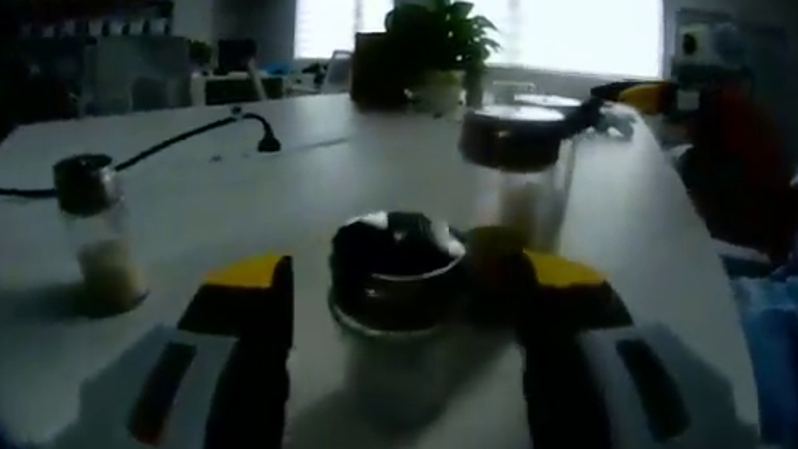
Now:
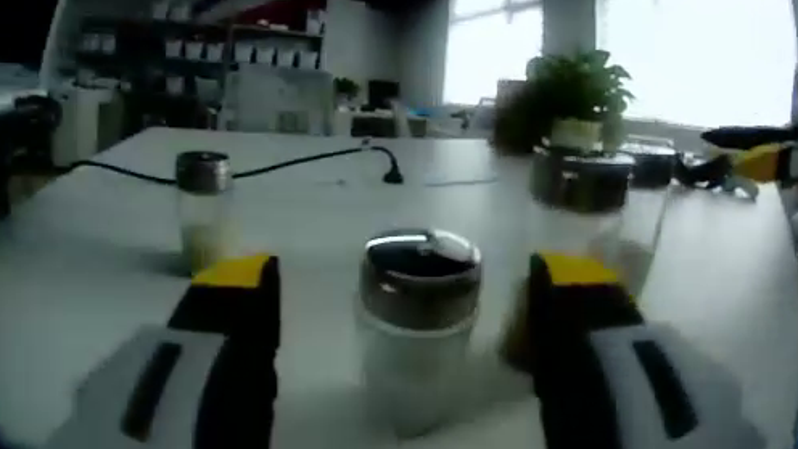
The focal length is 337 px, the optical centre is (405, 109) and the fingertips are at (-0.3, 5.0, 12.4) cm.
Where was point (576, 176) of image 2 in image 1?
[508, 133]
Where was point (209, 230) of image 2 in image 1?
[110, 247]
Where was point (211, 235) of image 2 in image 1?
[113, 253]
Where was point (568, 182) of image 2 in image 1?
[501, 140]
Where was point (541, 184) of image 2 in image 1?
[472, 144]
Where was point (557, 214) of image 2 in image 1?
[484, 172]
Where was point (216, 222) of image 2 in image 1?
[117, 242]
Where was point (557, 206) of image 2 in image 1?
[488, 165]
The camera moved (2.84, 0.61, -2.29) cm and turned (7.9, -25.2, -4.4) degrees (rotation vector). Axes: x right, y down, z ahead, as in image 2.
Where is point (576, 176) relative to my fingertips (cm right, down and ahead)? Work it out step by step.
Same point in image 1: (508, 133)
Lens distortion: too large to triangulate
Depth by eye ~ 13.5 cm
Right of the camera ~ 7.7 cm
Down from the camera ~ 3.0 cm
From the fingertips = (right, down, depth) - fingertips = (7.7, 3.0, 13.5) - (-0.3, 5.0, 12.4) = (8.0, -2.0, 1.1) cm
Would closing now pinch that exact spot? no
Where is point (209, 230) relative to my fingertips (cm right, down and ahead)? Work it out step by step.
Same point in image 1: (110, 247)
Lens distortion: too large to triangulate
Depth by eye ~ 19.6 cm
Right of the camera ~ -13.7 cm
Down from the camera ~ 8.5 cm
From the fingertips = (right, down, depth) - fingertips = (-13.7, 8.5, 19.6) - (-0.3, 5.0, 12.4) = (-13.4, 3.5, 7.2) cm
Would closing now pinch that exact spot? no
